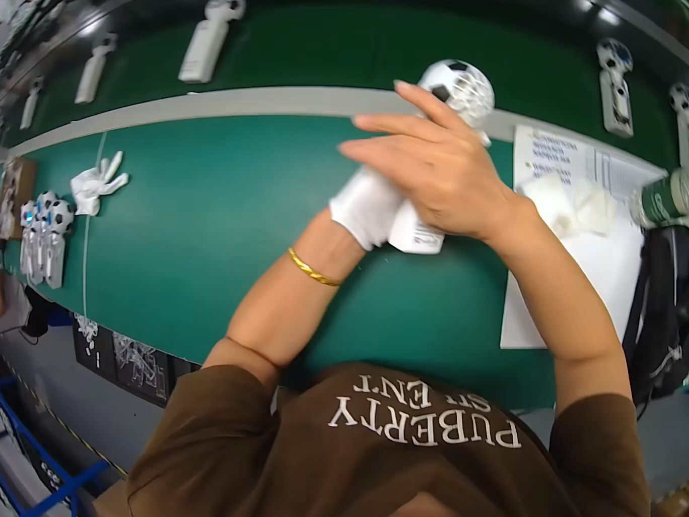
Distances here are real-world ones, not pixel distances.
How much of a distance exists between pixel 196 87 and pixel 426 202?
0.413 meters

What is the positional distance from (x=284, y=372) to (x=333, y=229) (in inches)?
7.96

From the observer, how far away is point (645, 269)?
291 millimetres

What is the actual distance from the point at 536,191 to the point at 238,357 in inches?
14.35

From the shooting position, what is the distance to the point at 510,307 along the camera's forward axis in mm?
328

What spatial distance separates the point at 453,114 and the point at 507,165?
6.66 inches

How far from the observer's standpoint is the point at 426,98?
20.0 centimetres

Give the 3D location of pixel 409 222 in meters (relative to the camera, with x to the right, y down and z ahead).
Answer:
(0.054, -0.030, 0.256)

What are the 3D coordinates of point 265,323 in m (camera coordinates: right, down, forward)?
(-0.075, 0.061, 0.281)

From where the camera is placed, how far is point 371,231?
26.5 centimetres

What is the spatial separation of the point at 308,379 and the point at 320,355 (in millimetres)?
36

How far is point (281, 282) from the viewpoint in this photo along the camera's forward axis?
0.280 m

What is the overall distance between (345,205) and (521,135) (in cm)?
25.3

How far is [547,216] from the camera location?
1.001 ft

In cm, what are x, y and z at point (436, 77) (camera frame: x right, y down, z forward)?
(6.9, -14.3, 20.5)

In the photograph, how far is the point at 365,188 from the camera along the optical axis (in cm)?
23.6

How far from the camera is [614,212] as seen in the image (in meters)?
0.300

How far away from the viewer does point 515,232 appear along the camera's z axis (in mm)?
220
